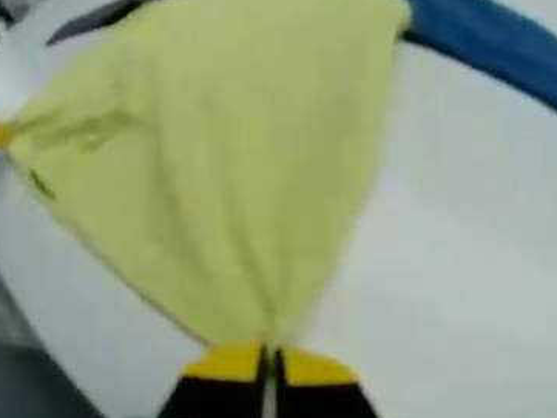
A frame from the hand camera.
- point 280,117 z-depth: 0.176 m.
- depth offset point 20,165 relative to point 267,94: 0.053 m.
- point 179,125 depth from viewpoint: 0.188 m.
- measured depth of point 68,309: 0.157 m.
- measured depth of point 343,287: 0.134 m.
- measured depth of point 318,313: 0.129 m.
